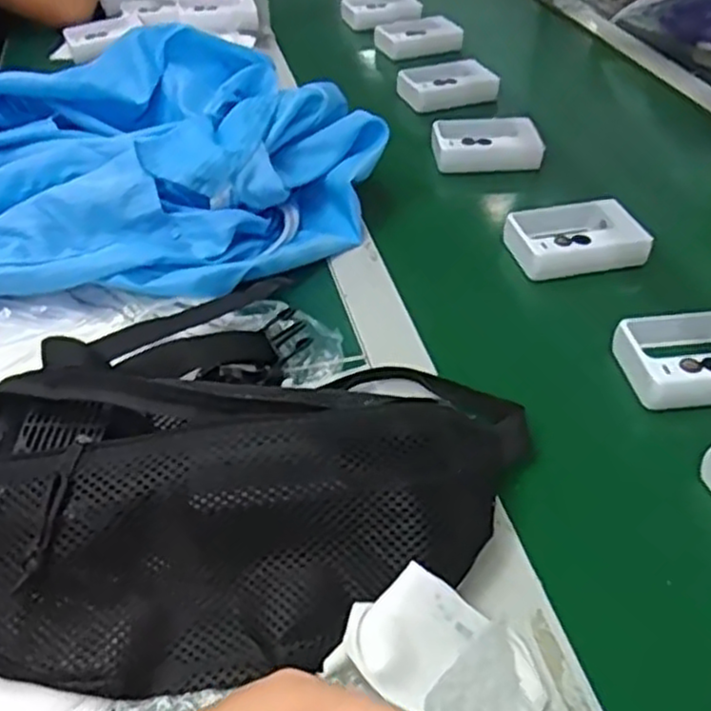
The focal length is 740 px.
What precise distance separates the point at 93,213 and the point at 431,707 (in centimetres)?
39.9

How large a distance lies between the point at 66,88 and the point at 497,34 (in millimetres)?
729

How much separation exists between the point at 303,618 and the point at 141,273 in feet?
0.846

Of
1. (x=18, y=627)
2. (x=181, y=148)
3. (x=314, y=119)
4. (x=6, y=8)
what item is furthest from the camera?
(x=6, y=8)

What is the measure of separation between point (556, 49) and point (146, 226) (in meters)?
0.754

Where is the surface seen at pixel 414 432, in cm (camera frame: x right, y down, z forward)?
(2.9, 3.7, 35.8)

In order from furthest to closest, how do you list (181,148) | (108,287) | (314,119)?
1. (314,119)
2. (181,148)
3. (108,287)

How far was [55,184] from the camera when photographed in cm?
53.7

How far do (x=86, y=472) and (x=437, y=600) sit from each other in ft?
0.549

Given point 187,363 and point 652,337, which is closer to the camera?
point 187,363

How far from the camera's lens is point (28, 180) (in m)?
0.532

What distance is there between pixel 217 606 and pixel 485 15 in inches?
41.18

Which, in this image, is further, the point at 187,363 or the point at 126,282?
the point at 126,282

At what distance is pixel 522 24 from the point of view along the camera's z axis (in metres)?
1.084

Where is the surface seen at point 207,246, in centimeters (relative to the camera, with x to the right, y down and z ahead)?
(-10.5, -7.6, 52.2)

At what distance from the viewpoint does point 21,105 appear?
1.954 ft

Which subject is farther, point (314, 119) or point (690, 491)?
point (314, 119)

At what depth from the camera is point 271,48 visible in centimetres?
91.8

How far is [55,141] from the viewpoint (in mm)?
555

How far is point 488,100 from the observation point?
786mm

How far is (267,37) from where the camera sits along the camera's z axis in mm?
928

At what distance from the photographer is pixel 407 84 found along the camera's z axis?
77.0cm

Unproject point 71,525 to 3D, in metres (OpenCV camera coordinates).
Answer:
(-0.125, 0.075, 0.327)
